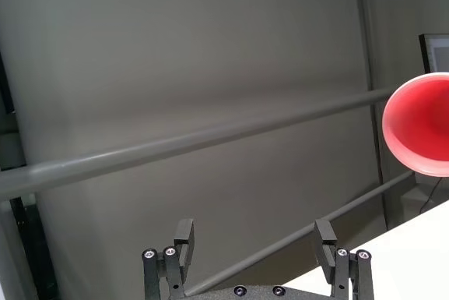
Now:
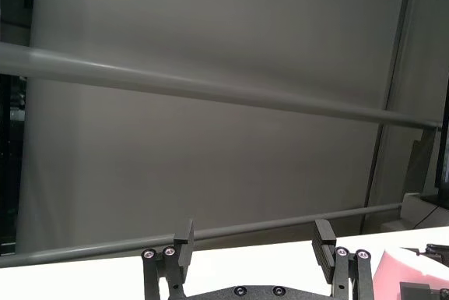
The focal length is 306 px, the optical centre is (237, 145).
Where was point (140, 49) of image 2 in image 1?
[124, 115]
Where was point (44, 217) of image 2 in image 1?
[86, 299]
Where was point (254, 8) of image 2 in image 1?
[218, 38]
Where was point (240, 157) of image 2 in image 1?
[248, 180]
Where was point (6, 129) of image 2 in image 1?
[26, 232]
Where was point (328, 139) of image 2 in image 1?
[325, 132]
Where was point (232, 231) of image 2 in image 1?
[262, 256]
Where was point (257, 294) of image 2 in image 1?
on the gripper
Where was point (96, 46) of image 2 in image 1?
[83, 128]
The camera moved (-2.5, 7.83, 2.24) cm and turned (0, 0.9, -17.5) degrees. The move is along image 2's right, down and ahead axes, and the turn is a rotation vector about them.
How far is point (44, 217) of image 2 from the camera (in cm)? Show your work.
In image 1: (86, 299)
Lens distortion: small
With the camera's turn undone = (86, 299) rotated by (0, -0.9, 17.5) degrees = (40, 247)
Parallax in y = 247 - 217 = 30 px
Pixels from centre = 247 - 145 = 102 px
Depth = (focal length × move down - pixels from centre × move ahead) / parallax = (306 × 7.83 - 102 × 2.24) / 30 = (2395.98 - 228.48) / 30 = 2167.5 / 30 = 72.2 cm
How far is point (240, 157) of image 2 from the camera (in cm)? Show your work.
In image 1: (248, 180)
Lens distortion: small
With the camera's turn undone = (248, 180) rotated by (0, -0.9, 17.5) degrees = (232, 181)
Parallax in y = 181 - 157 = 24 px
Pixels from centre = 181 - 145 = 36 px
Depth = (focal length × move down - pixels from centre × move ahead) / parallax = (306 × 7.83 - 36 × 2.24) / 24 = (2395.98 - 80.64) / 24 = 2315.34 / 24 = 96.5 cm
